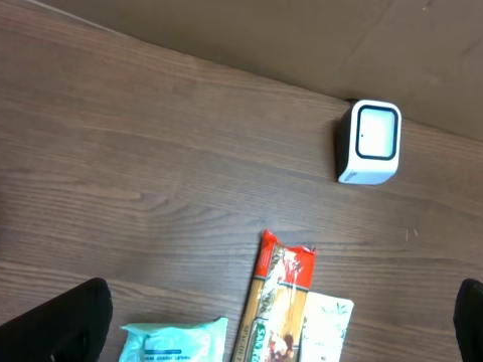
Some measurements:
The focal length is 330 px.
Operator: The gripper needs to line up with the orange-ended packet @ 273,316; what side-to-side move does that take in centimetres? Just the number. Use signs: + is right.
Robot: -0.8
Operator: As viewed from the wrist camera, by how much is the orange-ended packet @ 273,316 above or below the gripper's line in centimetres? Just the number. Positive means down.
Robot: 28.4
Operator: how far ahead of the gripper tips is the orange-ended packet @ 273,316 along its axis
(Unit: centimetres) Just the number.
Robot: 24.4
